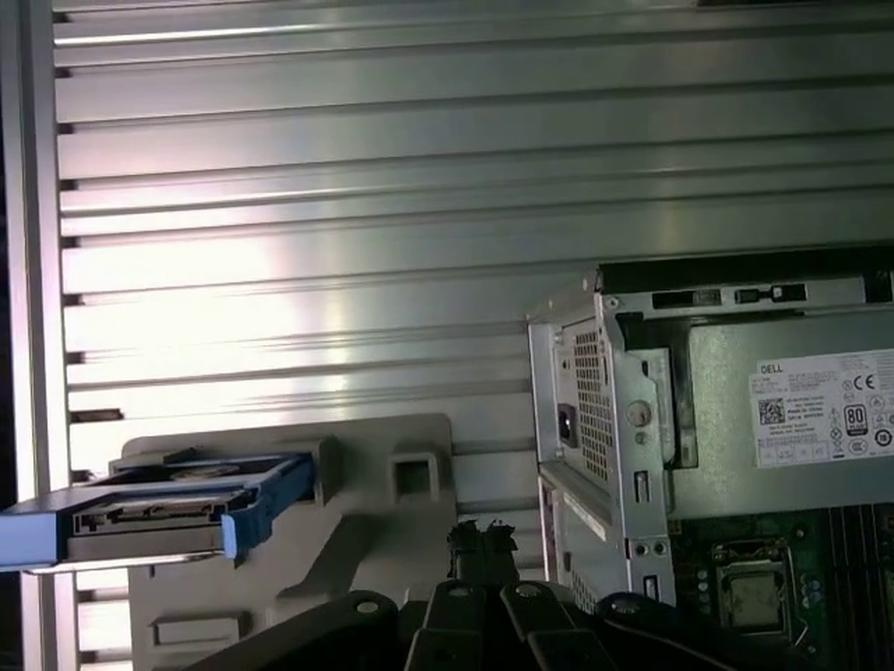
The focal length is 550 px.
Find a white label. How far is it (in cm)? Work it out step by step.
Position in the image: (820, 408)
Edges: (820, 357), (830, 460)
Size in pixels = sqrt((830 - 820)^2 + (460 - 357)^2) = 103 px
Physical size ≈ 4.1 cm
Depth = focal length * physical size / size in pixels = 550 * 4.1 / 103 = 21.9 cm
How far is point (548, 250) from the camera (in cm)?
37.8
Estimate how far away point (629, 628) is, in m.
0.10
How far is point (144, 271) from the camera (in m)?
0.37
